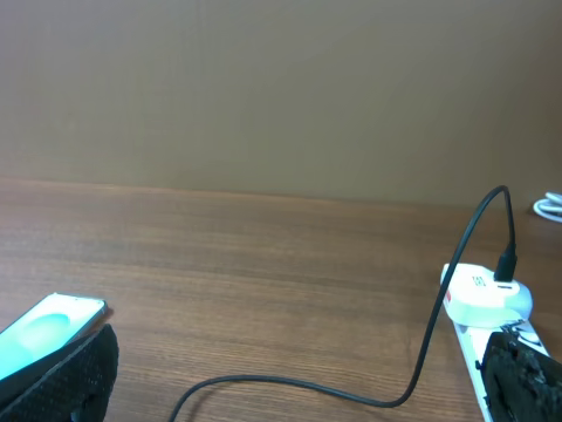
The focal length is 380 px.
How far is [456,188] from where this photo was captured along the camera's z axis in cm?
60.6

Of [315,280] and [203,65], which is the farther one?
[203,65]

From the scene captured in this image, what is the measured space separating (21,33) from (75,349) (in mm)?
696

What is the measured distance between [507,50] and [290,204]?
0.38 meters

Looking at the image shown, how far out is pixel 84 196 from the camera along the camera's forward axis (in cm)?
64.7

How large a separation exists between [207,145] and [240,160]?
5.8 centimetres

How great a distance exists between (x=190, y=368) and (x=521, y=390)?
0.29 m

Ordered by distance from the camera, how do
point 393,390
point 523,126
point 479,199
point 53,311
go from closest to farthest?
point 393,390 < point 53,311 < point 523,126 < point 479,199

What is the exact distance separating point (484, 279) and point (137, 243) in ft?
1.35

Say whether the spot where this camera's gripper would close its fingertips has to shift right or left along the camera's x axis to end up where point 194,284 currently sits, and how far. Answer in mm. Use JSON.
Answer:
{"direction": "left", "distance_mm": 100}

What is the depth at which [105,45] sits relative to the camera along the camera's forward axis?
587 mm

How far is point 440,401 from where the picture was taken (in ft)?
0.95

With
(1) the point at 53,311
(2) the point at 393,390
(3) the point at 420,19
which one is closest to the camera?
(2) the point at 393,390

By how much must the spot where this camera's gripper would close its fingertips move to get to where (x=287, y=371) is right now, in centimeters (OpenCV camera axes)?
(0.1, 9.9, 22.3)

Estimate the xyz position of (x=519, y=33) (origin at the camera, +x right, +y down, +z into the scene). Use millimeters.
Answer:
(326, -243, 497)

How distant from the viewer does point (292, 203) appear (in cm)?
61.9

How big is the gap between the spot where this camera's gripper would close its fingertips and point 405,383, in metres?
0.25

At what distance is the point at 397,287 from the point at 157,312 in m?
0.26

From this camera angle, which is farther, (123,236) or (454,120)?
(454,120)

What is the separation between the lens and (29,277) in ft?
1.45

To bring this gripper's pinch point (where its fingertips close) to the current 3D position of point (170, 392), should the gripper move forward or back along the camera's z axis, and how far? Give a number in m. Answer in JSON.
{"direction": "forward", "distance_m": 0.207}

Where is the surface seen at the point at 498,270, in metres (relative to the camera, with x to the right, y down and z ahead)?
(0.195, 0.053, 0.330)

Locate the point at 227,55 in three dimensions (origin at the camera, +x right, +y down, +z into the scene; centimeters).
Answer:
(-7.8, -23.1, 56.8)

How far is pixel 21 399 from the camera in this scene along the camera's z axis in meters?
0.07

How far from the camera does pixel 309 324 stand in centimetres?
36.9

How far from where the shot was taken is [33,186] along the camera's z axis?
2.243ft
